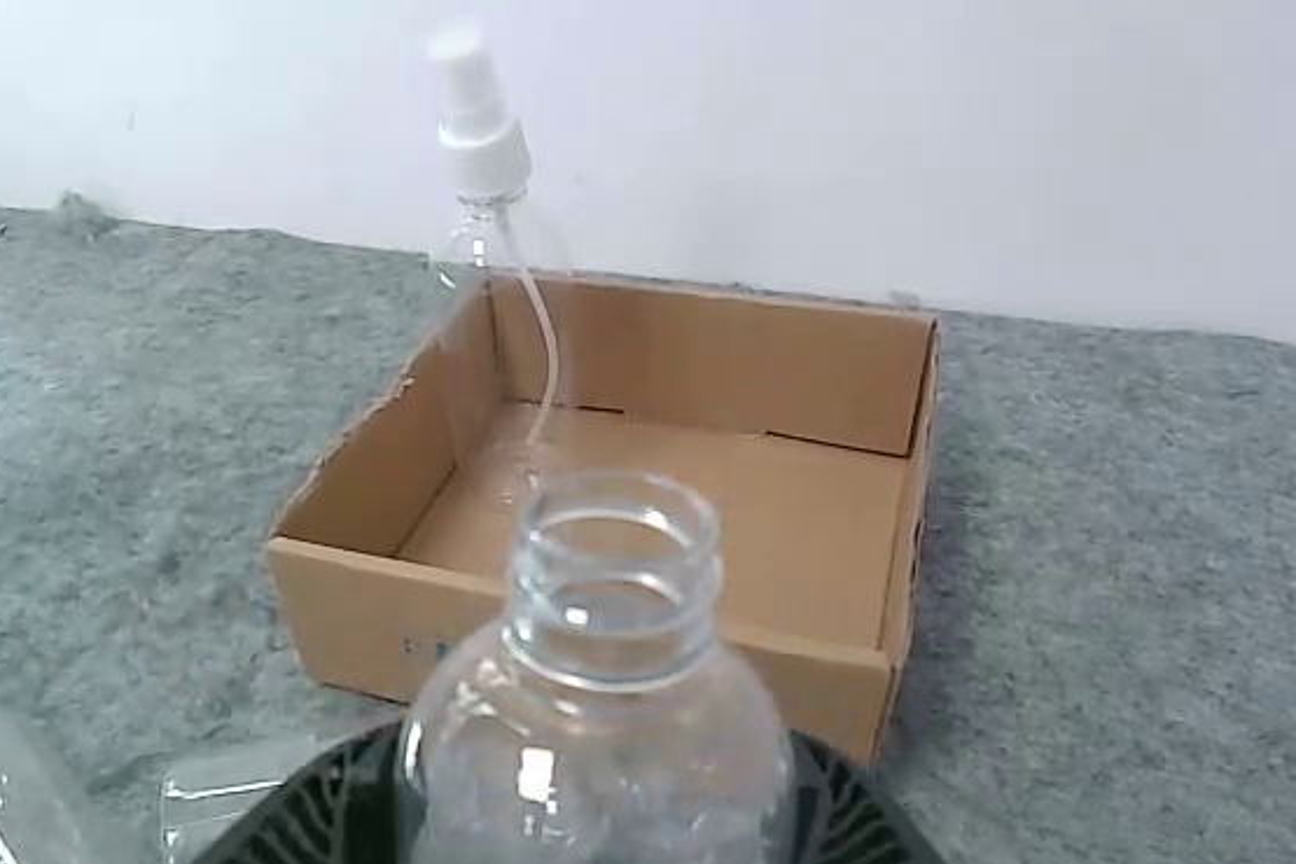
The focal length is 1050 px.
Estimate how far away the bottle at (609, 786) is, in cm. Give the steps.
Real span ≈ 4.3 cm
Edges: (400, 786), (792, 786)
Apparent span = 792 - 400 = 392 px
Depth = focal length * real span / apparent span = 1050 * 4.3 / 392 = 11.5 cm
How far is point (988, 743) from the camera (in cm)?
28.8
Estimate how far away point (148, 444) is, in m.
0.403
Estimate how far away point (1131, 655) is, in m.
0.308
